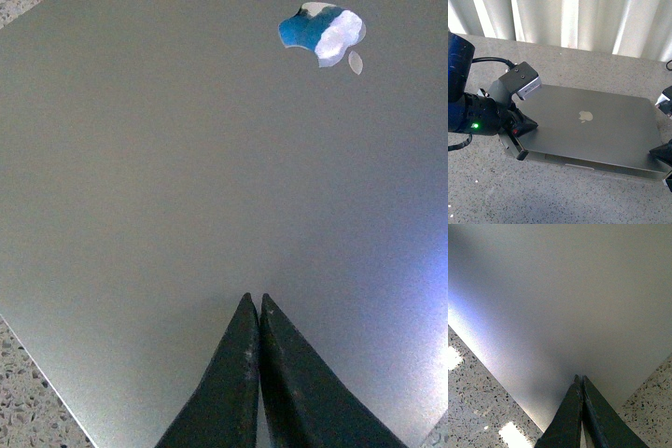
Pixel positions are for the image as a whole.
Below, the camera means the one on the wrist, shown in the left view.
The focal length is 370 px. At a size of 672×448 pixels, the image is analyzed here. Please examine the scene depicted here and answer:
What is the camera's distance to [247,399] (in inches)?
2.46

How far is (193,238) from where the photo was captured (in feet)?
0.370

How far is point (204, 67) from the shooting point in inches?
5.19

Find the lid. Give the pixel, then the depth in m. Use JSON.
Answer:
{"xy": [199, 168], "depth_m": 0.120}

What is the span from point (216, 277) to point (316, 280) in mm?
29

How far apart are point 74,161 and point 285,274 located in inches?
3.08

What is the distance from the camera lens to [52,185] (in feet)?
0.398

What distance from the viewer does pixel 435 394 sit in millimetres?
100

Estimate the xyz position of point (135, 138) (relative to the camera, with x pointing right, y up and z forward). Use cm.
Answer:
(-3.0, 2.9, 12.4)

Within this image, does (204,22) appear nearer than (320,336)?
No

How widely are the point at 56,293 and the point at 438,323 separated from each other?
111 millimetres

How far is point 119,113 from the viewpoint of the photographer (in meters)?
0.128

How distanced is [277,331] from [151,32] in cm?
11.8

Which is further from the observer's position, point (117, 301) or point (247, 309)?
point (117, 301)

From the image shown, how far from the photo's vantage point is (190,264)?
0.111 metres

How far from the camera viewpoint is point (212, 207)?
4.54 inches

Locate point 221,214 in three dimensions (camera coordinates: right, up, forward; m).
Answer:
(-0.001, 0.003, 0.115)

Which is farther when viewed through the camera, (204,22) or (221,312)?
(204,22)
